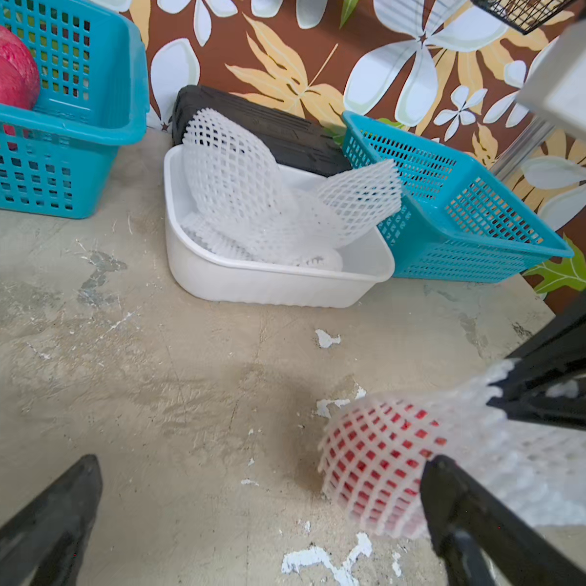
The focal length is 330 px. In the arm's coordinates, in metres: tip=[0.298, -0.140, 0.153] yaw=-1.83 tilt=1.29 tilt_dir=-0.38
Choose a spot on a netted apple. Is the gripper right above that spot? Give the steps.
Netted apple: at (376, 456)
Spot straight below the gripper: (168, 559)
Error right in the picture: about 0.078 m
Error up in the picture: about 0.030 m
Picture right, in the arm's axes = (cos(yaw), sin(yaw)) = (cos(-1.83), sin(-1.83)) = (-0.256, -0.967)
Picture up, in the arm's axes = (-sin(yaw), cos(yaw)) = (0.967, -0.256)
Move = error right * picture right + error up * picture up = 0.078 * (-0.256, -0.967) + 0.030 * (0.967, -0.256) = (0.009, -0.083) m
Target = tip + move = (0.298, -0.140) + (0.009, -0.083) = (0.307, -0.223) m
Distance to move = sqrt(0.009^2 + (-0.083)^2) = 0.083 m
Lined up (within 0.02 m)? 0.083 >= 0.02, so no
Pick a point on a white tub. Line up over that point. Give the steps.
White tub: at (280, 284)
Spot straight below the gripper: (168, 559)
Error right in the picture: about 0.052 m
Error up in the picture: about 0.181 m
Picture right, in the arm's axes = (cos(yaw), sin(yaw)) = (cos(-1.83), sin(-1.83)) = (-0.256, -0.967)
Picture up, in the arm's axes = (-sin(yaw), cos(yaw)) = (0.967, -0.256)
Move = error right * picture right + error up * picture up = 0.052 * (-0.256, -0.967) + 0.181 * (0.967, -0.256) = (0.162, -0.097) m
Target = tip + move = (0.298, -0.140) + (0.162, -0.097) = (0.460, -0.237) m
Distance to move = sqrt(0.162^2 + (-0.097)^2) = 0.189 m
Lined up before the move (within 0.02 m)? 0.189 >= 0.02, so no
